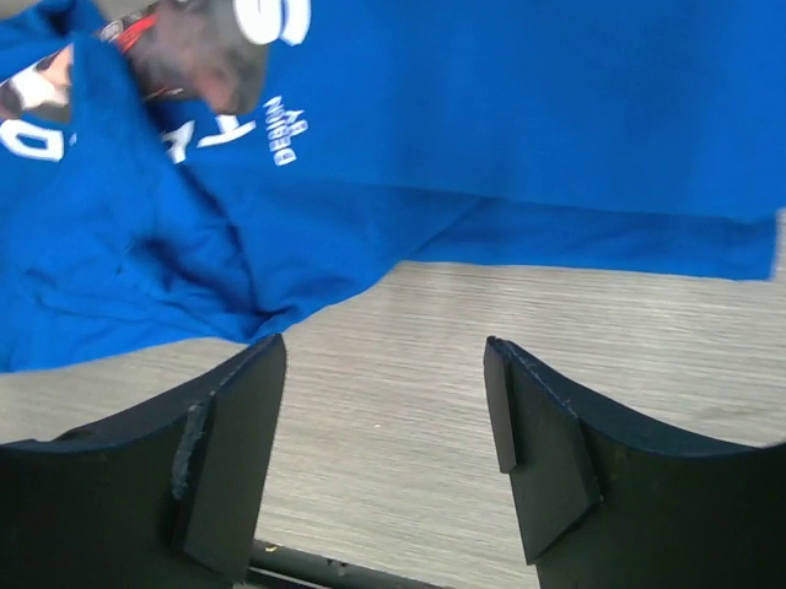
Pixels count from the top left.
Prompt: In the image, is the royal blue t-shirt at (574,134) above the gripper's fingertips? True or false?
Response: True.

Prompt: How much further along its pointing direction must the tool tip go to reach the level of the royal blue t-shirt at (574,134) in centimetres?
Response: 9.4cm.

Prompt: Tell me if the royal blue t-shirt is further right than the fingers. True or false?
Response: True.

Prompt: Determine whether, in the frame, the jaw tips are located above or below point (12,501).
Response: Above.

